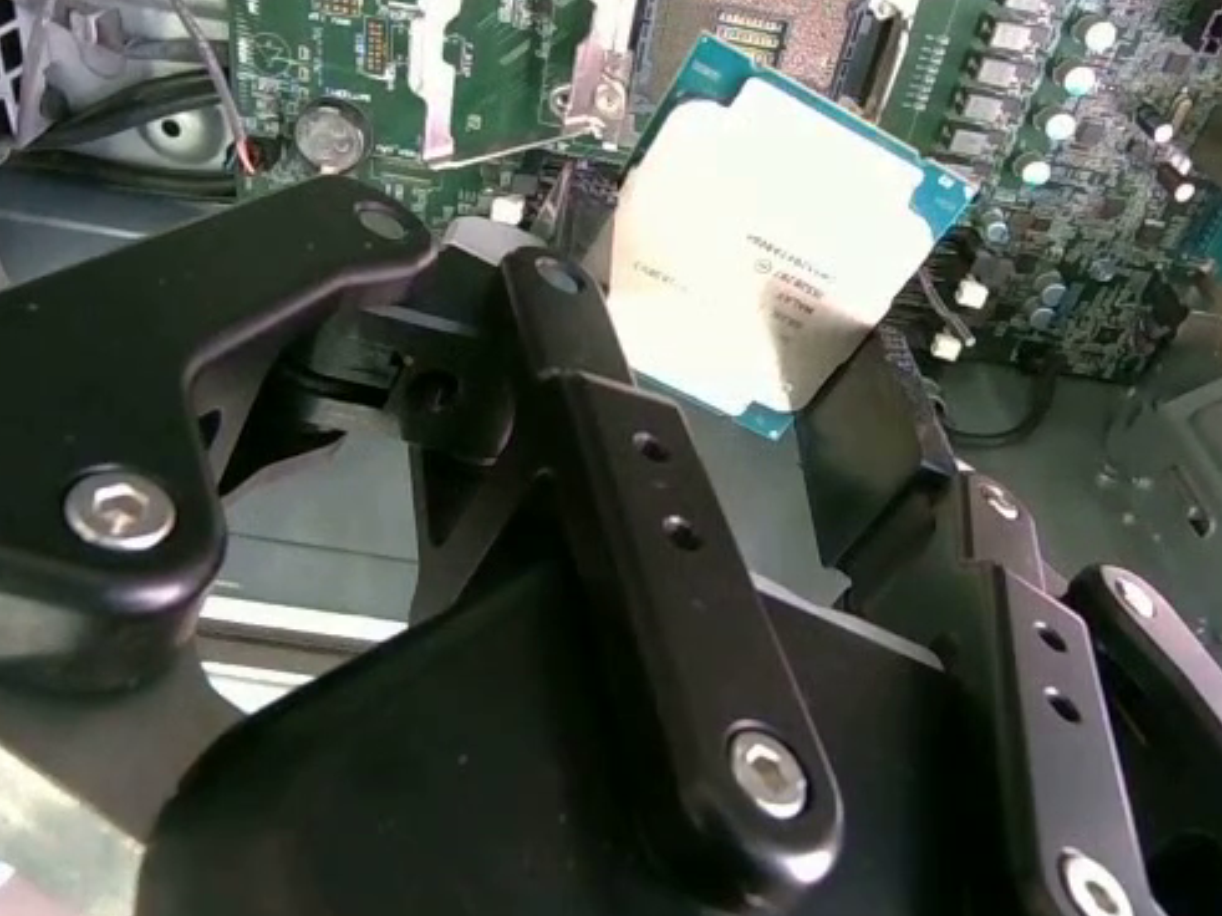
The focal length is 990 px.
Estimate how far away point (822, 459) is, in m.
0.151
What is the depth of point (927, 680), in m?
0.091
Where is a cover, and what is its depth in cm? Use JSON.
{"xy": [491, 18], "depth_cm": 27.2}
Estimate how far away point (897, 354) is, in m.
0.150
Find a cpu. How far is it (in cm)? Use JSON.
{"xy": [772, 250], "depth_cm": 14.5}
